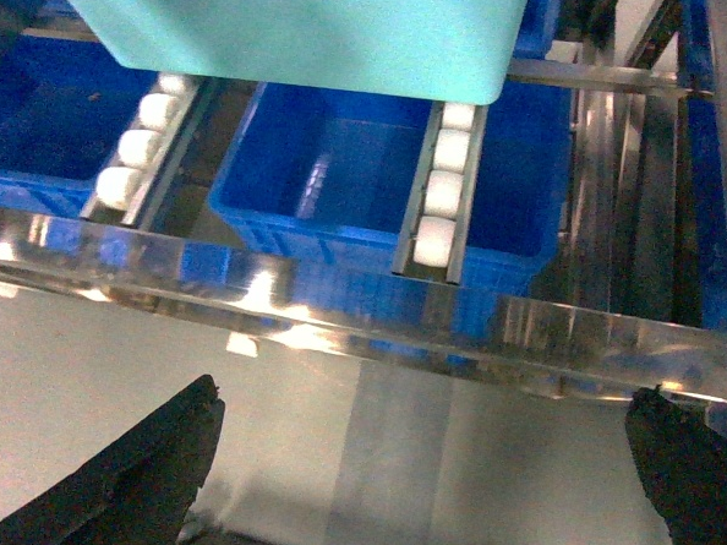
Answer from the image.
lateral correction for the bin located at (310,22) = left
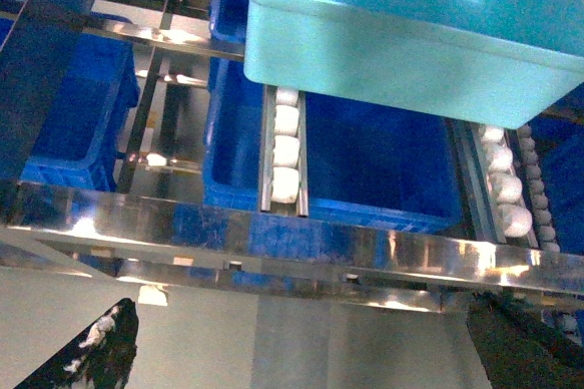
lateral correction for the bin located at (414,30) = right
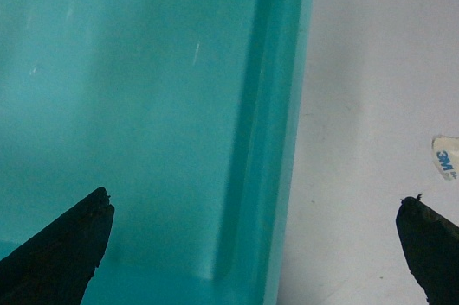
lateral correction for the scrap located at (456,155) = right
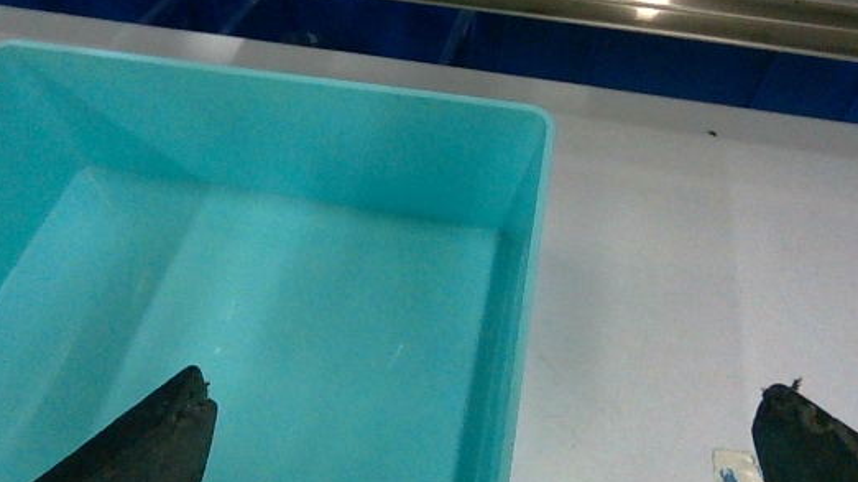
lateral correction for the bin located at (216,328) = left
